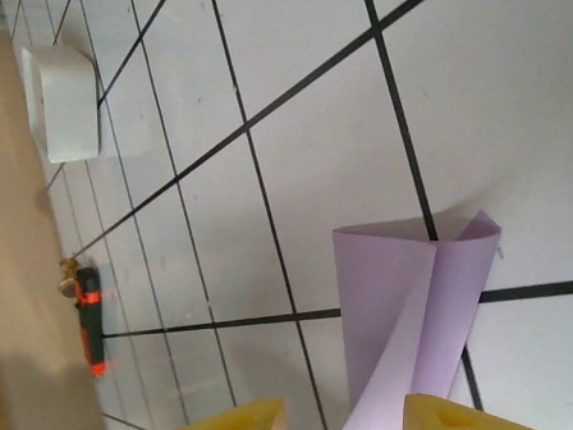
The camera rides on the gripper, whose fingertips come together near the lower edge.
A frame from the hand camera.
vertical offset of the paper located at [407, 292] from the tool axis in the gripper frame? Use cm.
3.1 down
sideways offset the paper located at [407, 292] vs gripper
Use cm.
2.6 right
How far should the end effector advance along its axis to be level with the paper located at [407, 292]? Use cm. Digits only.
9.3
